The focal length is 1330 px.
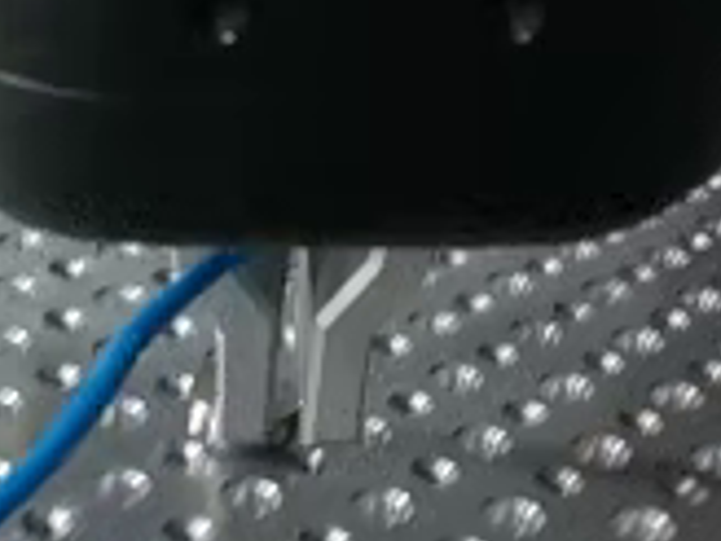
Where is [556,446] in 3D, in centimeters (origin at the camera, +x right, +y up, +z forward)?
(3.2, -2.9, 22.5)

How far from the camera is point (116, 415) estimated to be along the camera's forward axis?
8.27 inches

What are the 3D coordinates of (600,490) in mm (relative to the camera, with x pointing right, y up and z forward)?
(37, -35, 215)

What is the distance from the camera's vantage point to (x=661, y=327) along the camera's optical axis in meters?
0.272

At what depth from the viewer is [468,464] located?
21.6cm

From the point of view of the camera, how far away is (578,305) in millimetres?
276

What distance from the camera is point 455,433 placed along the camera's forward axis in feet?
0.735

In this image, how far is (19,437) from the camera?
199 millimetres

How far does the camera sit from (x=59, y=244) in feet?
0.852

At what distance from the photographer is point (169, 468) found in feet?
0.655

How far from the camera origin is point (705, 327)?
27.6 centimetres
